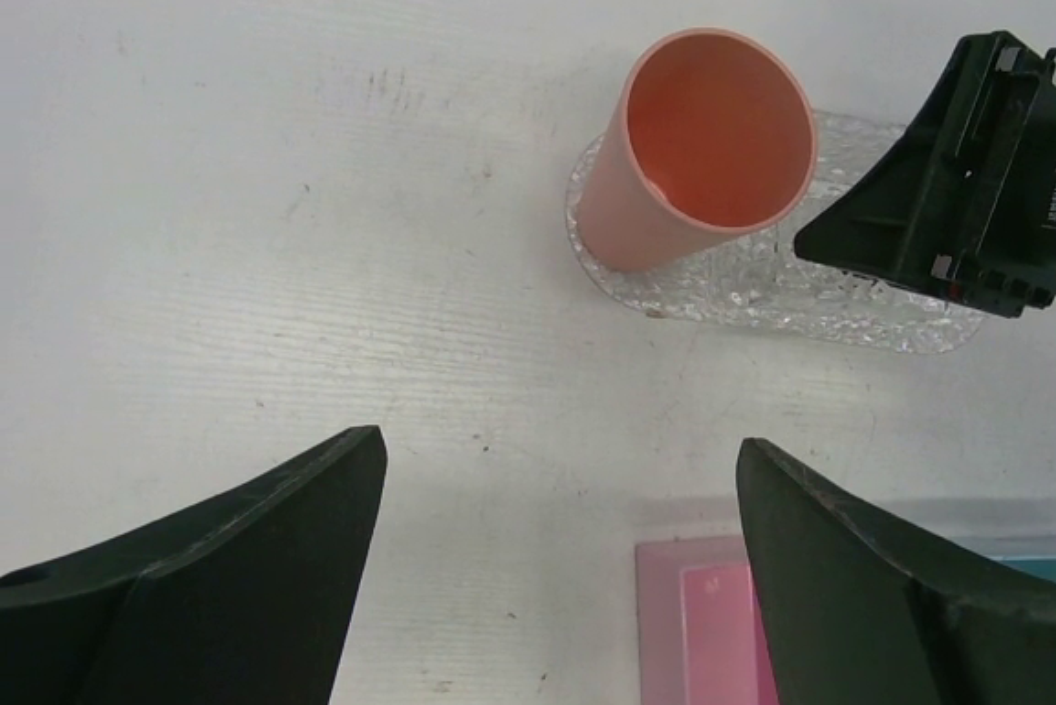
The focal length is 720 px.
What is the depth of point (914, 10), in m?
0.483
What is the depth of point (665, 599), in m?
0.357
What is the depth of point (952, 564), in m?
0.081
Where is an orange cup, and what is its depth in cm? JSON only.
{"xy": [705, 162], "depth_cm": 37.5}
